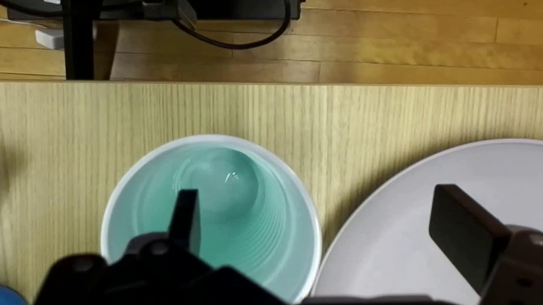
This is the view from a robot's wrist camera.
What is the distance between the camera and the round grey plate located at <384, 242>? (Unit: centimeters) Around 31 cm.
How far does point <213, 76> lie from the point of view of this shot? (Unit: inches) About 41 in.
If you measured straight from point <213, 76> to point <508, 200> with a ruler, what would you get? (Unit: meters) Around 0.82 m.
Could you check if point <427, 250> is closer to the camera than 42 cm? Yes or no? yes
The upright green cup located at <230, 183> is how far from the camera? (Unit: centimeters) Roughly 29 cm from the viewpoint.
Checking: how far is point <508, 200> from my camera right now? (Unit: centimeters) About 32 cm.
